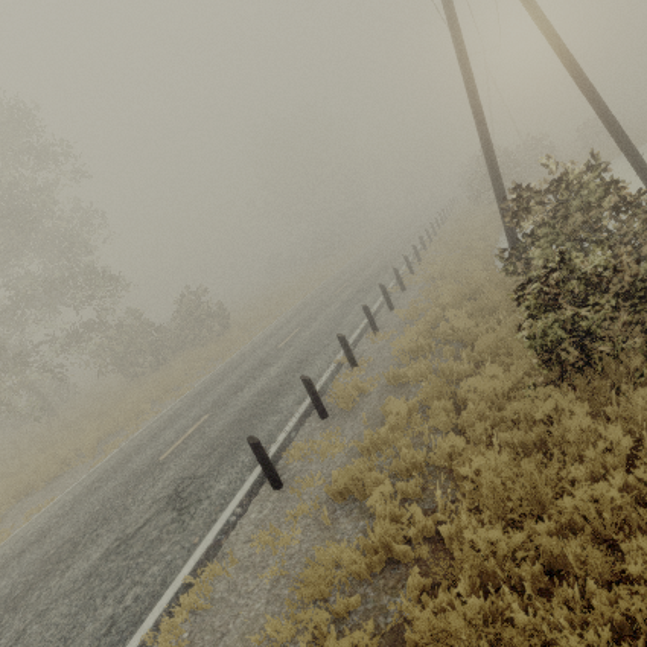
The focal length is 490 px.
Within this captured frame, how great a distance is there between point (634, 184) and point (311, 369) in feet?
58.1

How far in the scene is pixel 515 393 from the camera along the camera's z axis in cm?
759

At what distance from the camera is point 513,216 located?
896cm

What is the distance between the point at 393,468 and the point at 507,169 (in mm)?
30617

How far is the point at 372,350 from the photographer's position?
13690 millimetres

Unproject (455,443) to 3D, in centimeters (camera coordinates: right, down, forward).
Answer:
(193, 176, 690)

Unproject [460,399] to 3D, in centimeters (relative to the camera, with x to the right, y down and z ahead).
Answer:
(238, 134, 826)

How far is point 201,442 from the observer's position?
38.4ft

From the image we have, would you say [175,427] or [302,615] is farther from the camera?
[175,427]

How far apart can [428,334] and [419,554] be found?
7.62 m

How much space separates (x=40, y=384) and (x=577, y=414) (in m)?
33.4

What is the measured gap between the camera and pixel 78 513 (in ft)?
35.3

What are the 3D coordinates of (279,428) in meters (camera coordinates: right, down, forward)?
(-0.95, 2.33, 10.57)

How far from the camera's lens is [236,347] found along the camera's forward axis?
2460 centimetres

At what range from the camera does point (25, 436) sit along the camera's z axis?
2476 cm

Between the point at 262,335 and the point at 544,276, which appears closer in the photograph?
the point at 544,276

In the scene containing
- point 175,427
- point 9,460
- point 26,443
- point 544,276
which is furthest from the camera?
point 26,443

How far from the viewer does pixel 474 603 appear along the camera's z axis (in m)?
4.22

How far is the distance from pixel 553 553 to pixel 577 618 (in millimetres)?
739

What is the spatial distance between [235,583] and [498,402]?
4794 millimetres

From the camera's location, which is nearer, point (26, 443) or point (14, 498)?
point (14, 498)

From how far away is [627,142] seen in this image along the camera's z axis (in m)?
11.0

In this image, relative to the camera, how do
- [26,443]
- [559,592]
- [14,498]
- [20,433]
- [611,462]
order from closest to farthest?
1. [559,592]
2. [611,462]
3. [14,498]
4. [26,443]
5. [20,433]
